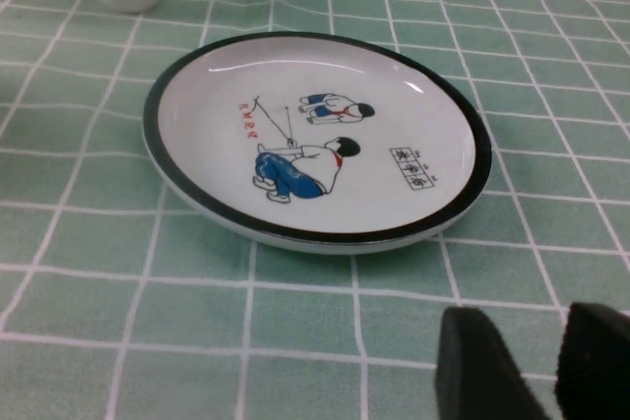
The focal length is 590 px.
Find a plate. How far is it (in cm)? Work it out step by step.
Position in the image: (316, 142)
Edge pixels: (143, 121), (489, 165)
Size in pixels = √((489 − 143)² + (165 − 121)²) = 349 px
Real size ≈ 18.9 cm
Distance from the camera = focal length × real size / size in pixels = 590 × 18.9 / 349 = 32.0 cm
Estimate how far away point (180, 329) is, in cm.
25.1
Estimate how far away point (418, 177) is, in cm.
33.6
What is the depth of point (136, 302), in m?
0.26
